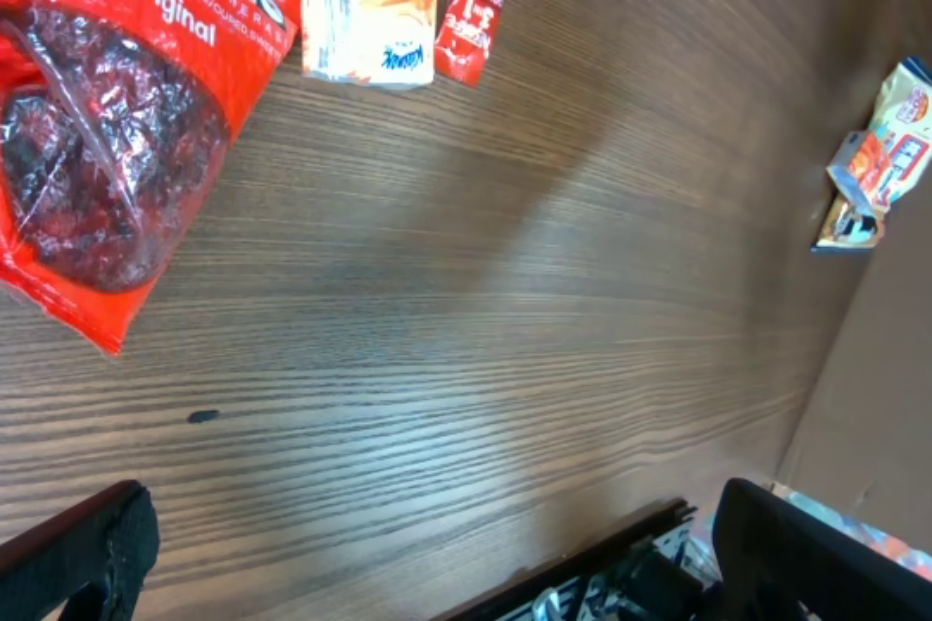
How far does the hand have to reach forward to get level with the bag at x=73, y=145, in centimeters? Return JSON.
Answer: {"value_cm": 8.0}
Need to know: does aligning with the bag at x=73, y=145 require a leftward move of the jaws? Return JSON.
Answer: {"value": true}
